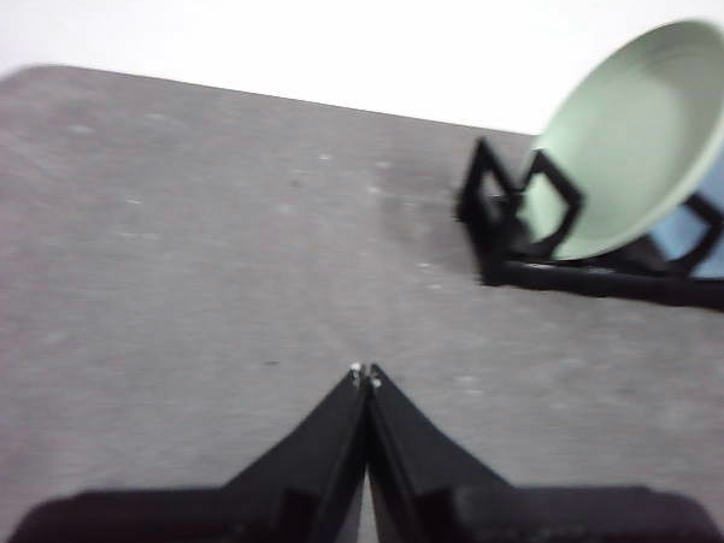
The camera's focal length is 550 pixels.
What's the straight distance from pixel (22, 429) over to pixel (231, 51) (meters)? It comes to 0.598 m.
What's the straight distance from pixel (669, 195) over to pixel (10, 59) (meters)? It comes to 0.769 m.
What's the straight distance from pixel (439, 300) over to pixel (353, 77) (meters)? It comes to 0.466 m.
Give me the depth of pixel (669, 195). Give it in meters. That's 0.349 m.
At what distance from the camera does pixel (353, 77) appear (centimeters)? Pixel (353, 77) sits about 75.0 cm away.
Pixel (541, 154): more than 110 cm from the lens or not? no
